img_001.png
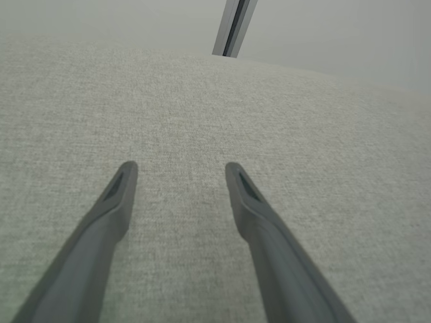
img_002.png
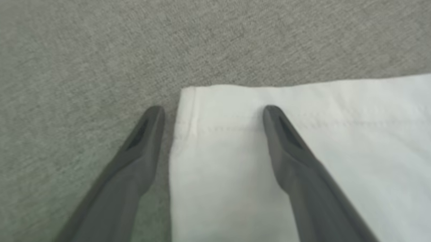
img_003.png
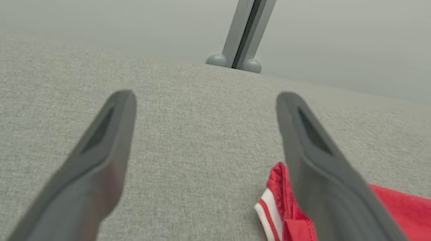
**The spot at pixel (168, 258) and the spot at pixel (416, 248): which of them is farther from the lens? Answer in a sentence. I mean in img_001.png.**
It's the spot at pixel (416, 248).

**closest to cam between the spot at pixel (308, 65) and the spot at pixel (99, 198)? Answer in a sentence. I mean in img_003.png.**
It's the spot at pixel (99, 198).

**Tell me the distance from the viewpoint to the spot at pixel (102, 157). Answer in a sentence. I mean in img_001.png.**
It's about 0.119 m away.

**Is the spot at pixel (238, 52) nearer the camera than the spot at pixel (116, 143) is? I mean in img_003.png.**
nope

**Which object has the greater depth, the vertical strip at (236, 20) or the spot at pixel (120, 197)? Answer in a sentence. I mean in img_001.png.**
The vertical strip at (236, 20) is more distant.

